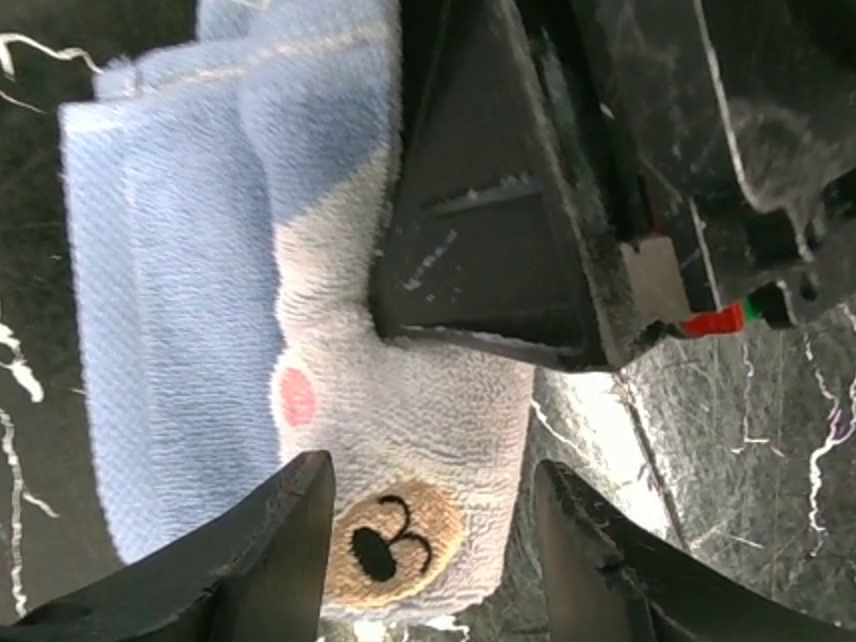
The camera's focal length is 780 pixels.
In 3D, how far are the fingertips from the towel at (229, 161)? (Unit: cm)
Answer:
8.6 cm
